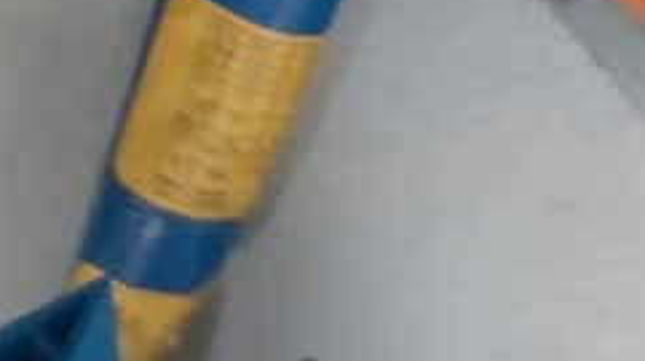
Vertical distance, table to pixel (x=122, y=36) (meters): 0.000
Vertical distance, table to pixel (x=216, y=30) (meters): 0.033
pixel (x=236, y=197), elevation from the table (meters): 0.029
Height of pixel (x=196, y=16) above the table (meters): 0.031
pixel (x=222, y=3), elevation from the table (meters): 0.033
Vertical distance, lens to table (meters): 0.367
